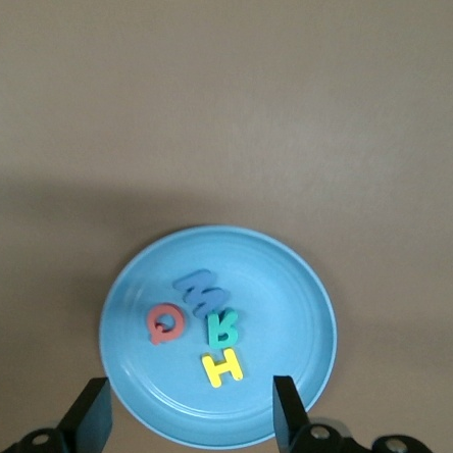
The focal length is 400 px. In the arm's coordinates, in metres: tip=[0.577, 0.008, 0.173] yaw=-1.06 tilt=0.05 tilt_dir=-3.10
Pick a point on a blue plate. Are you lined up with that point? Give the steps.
Blue plate: at (284, 325)
Spot straight below the gripper: (207, 282)
Offset right in the picture: about 0.066 m
Offset up in the picture: about -0.040 m
Picture right, in the arm's axes = (cos(yaw), sin(yaw)) = (cos(-1.06), sin(-1.06)) = (0.489, -0.872)
Picture up, in the arm's axes = (-sin(yaw), cos(yaw)) = (0.872, 0.489)
Move = offset right * picture right + offset up * picture up = 0.066 * (0.489, -0.872) + (-0.040) * (0.872, 0.489) = (-0.003, -0.077) m
New position = tip + move = (0.577, 0.008) + (-0.003, -0.077) = (0.574, -0.069) m
Distance to move = sqrt((-0.003)^2 + (-0.077)^2) = 0.077 m
Lined up (within 0.02 m)? 0.077 >= 0.02, so no
